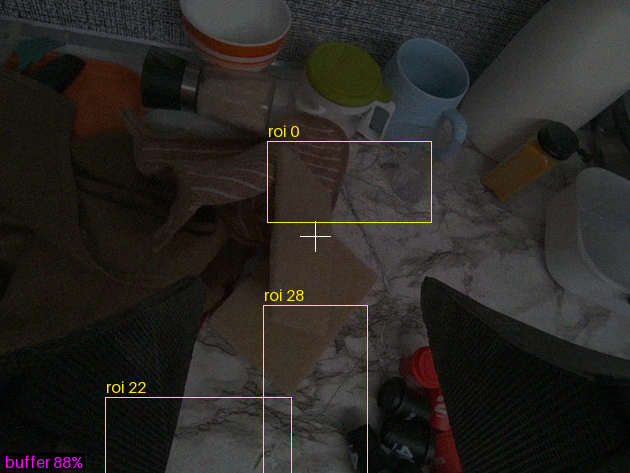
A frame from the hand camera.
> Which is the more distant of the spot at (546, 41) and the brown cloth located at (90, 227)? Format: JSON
{"result": "spot at (546, 41)"}
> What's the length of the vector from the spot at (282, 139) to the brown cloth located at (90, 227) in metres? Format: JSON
{"result_m": 0.197}
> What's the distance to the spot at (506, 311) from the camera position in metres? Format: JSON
{"result_m": 0.436}
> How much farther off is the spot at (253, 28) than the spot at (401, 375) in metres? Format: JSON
{"result_m": 0.064}
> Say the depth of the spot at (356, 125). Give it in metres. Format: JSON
{"result_m": 0.448}
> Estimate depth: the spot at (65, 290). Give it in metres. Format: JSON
{"result_m": 0.275}
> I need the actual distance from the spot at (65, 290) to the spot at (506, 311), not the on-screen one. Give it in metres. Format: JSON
{"result_m": 0.432}
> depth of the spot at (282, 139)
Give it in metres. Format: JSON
{"result_m": 0.397}
